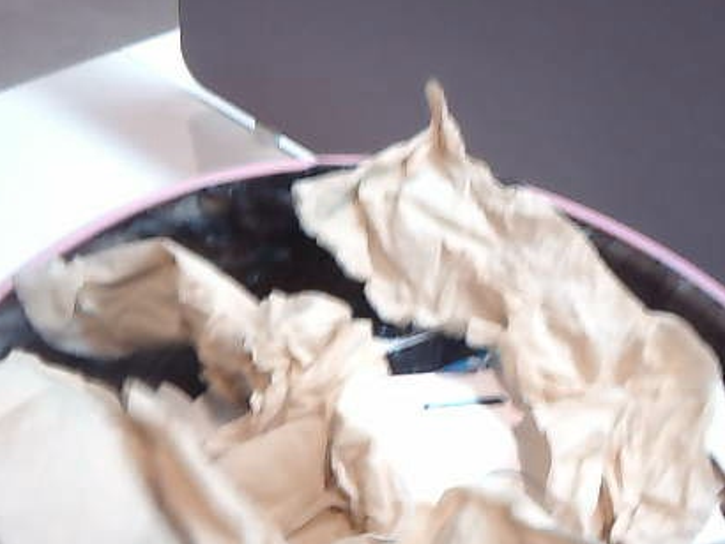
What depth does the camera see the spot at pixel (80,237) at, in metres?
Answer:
The depth is 0.237 m.
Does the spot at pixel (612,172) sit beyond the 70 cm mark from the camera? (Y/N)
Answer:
N
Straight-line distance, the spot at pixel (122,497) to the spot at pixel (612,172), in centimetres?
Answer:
43.1 cm or so.
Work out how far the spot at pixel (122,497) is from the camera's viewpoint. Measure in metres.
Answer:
Roughly 0.137 m from the viewpoint.
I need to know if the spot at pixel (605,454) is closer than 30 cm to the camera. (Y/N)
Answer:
Y
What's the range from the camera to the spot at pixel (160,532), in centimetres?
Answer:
13.6 cm, roughly.
